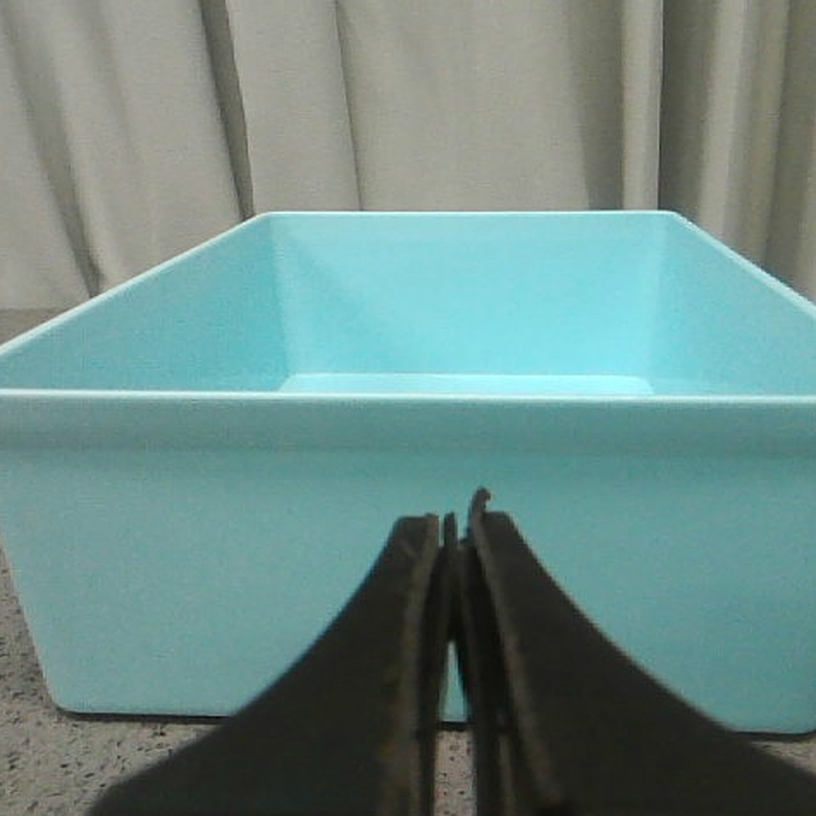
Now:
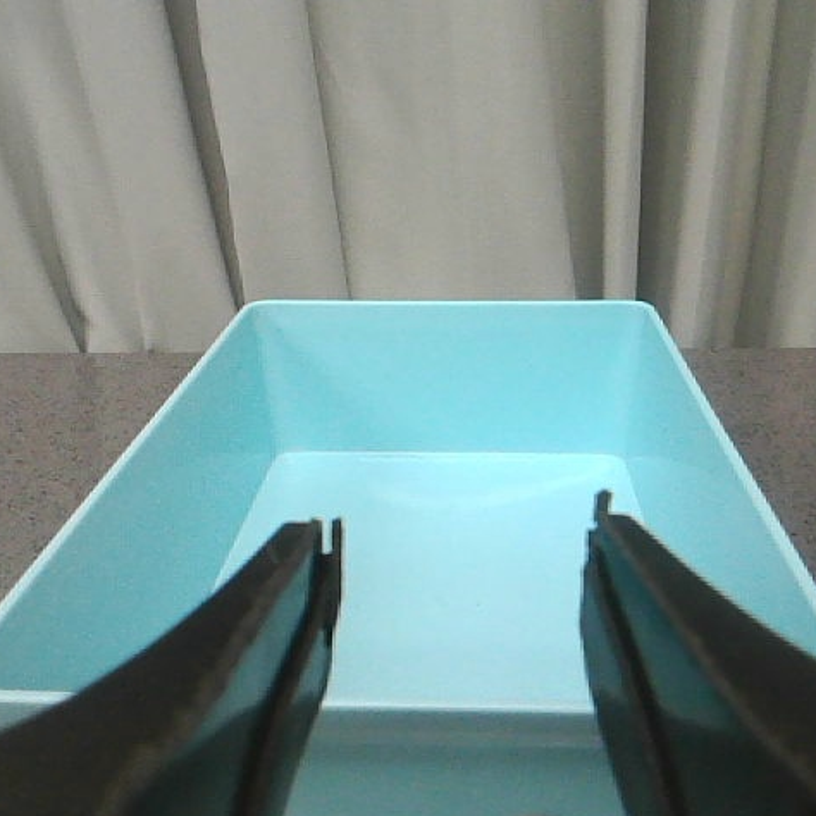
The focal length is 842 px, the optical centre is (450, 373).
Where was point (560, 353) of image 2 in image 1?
[582, 266]
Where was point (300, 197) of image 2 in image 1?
[319, 146]
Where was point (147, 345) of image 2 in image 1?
hidden
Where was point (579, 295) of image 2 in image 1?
hidden
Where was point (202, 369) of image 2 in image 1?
[217, 244]
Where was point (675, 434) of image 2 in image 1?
[706, 303]
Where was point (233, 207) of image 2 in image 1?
[252, 156]
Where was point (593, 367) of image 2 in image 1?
[616, 281]
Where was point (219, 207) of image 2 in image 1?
[238, 159]
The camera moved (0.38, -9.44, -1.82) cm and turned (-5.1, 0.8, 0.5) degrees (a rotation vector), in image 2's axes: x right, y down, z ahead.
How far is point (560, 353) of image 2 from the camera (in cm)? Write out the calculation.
Match in image 1: (582, 266)
Lens distortion: small
Corrected for the turn = (582, 266) rotated by (5.1, -0.8, -0.5) degrees = (571, 188)
Parallax in y = 188 - 353 = -165 px
Pixels from centre = 188 - 373 = -185 px
Depth = (focal length * move down - pixels from centre * move ahead) / parallax = (842 * (-9.44) - (-185) * (-1.82)) / (-165) = (-7948.48 - 336.7) / (-165) = -8285.18 / (-165) = 50.2 cm
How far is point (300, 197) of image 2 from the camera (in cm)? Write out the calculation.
Match in image 1: (319, 146)
Lens distortion: small
Corrected for the turn = (319, 146) rotated by (5.1, -0.8, -0.5) degrees = (301, 64)
Parallax in y = 64 - 197 = -133 px
Pixels from centre = 64 - 373 = -309 px
Depth = (focal length * move down - pixels from centre * move ahead) / parallax = (842 * (-9.44) - (-309) * (-1.82)) / (-133) = (-7948.48 - 562.38) / (-133) = -8510.86 / (-133) = 64.0 cm
